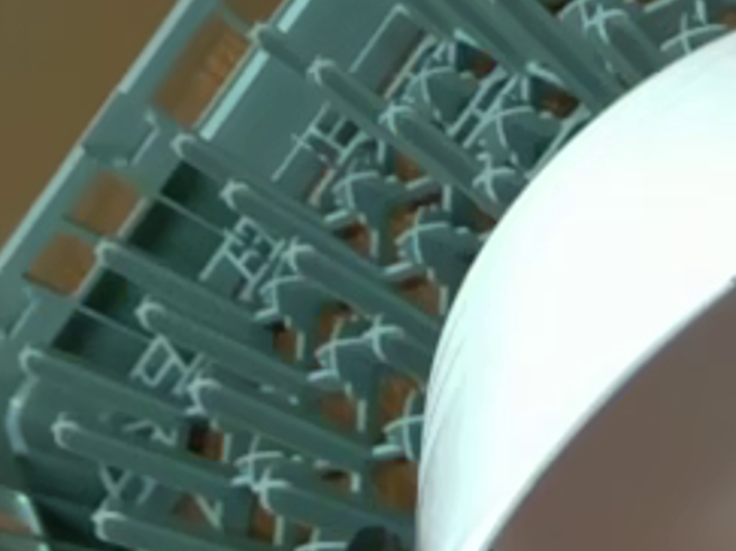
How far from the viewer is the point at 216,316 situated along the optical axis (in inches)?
17.18

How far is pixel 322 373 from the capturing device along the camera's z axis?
38.8 centimetres

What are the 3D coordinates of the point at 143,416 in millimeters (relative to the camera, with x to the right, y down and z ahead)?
(-98, 61, 441)

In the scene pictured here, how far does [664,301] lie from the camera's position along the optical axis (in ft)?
0.237

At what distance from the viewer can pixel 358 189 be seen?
1.321 ft

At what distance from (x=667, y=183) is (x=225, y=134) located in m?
0.367

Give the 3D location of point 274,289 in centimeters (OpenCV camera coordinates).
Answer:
(-3.7, 0.5, 40.3)

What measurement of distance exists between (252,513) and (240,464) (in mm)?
21

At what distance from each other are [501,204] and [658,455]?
22.5 cm

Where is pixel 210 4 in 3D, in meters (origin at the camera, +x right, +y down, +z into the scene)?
(-0.066, -0.115, 0.417)

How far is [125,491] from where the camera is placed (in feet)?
1.427

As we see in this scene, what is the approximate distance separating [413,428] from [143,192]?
6.72 inches

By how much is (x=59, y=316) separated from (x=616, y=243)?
388 mm

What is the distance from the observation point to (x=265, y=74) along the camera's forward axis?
1.427 ft

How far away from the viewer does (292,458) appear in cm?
37.1

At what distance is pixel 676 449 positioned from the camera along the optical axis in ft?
0.435

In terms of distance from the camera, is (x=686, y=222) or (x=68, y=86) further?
(x=68, y=86)

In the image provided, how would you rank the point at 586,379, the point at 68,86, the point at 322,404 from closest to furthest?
the point at 586,379
the point at 322,404
the point at 68,86

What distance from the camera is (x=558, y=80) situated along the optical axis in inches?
14.06

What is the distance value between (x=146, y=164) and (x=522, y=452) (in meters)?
0.377

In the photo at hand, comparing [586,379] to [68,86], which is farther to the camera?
[68,86]

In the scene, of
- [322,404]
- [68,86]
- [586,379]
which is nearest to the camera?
[586,379]
